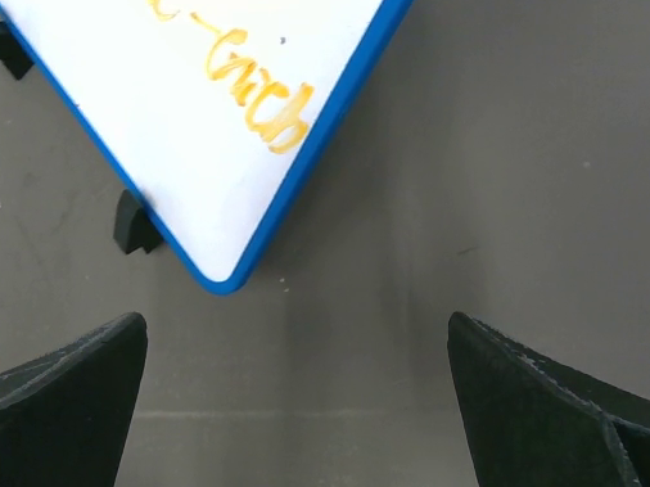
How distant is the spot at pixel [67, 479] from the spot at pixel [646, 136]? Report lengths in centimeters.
23.7 cm

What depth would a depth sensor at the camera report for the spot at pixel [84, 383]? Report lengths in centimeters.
10.5 cm

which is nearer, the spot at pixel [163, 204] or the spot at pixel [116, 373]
the spot at pixel [116, 373]

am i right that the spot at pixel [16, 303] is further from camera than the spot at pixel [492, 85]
yes

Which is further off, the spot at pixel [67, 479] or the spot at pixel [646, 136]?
the spot at pixel [646, 136]

